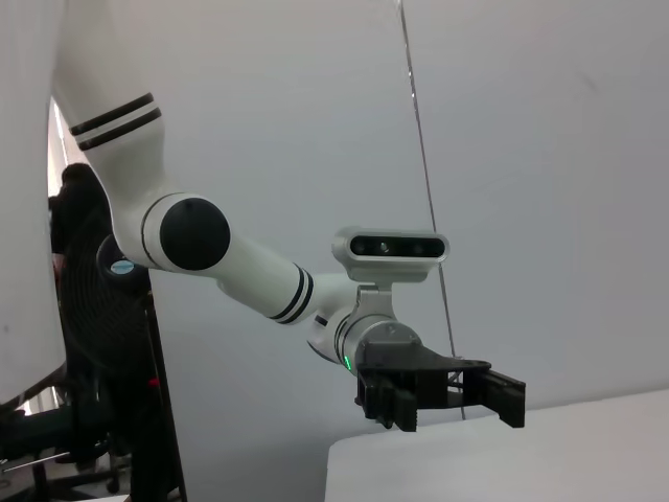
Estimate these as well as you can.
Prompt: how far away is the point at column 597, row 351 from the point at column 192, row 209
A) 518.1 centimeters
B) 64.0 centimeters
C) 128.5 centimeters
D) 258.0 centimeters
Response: B) 64.0 centimeters

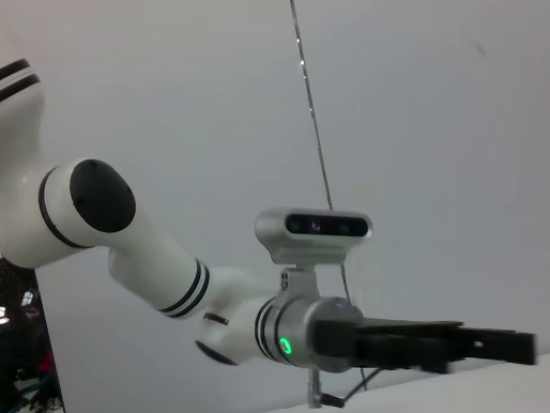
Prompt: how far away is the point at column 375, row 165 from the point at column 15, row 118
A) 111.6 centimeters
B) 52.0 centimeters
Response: B) 52.0 centimeters

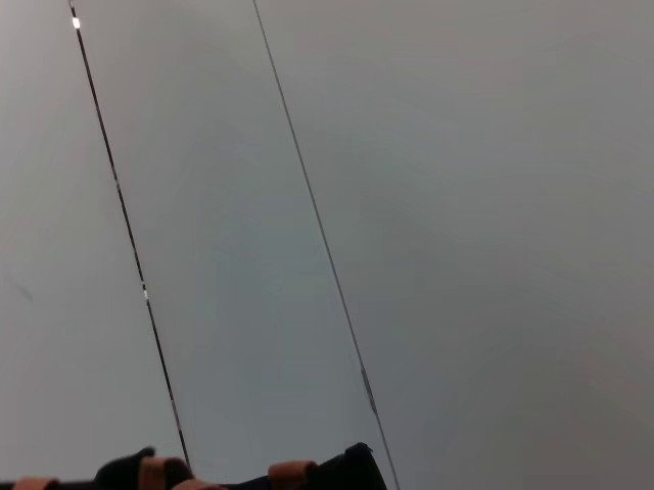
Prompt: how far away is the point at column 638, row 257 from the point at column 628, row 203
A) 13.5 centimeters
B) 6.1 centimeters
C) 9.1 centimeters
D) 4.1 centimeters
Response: D) 4.1 centimeters

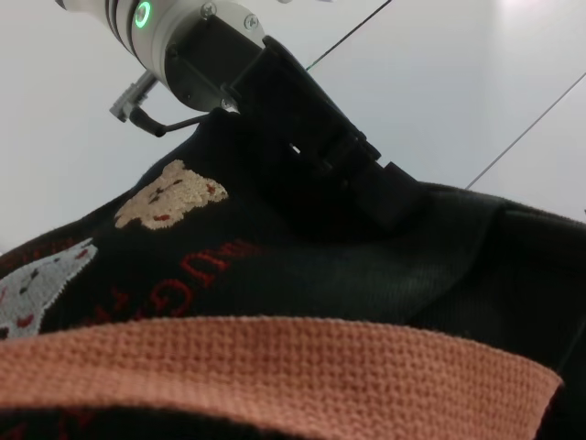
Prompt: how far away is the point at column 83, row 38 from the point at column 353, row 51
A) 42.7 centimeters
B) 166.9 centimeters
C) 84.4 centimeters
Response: A) 42.7 centimeters

